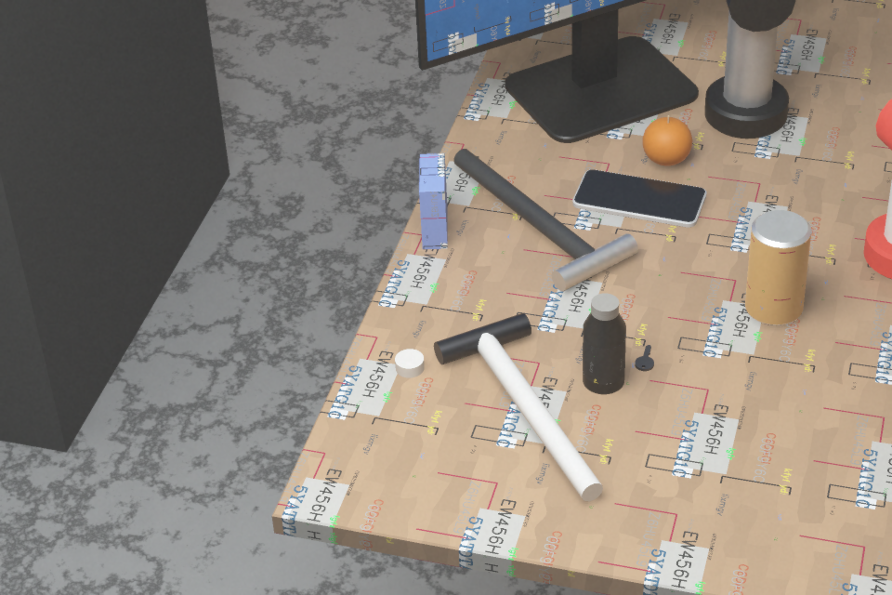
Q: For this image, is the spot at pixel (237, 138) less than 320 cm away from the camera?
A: No
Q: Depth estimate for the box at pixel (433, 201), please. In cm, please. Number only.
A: 228
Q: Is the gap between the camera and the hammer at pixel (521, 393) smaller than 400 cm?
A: Yes
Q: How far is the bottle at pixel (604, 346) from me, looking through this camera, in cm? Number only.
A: 208
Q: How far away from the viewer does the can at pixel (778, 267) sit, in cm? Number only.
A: 214
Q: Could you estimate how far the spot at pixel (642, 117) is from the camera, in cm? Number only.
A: 251
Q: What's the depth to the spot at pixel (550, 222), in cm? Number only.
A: 232
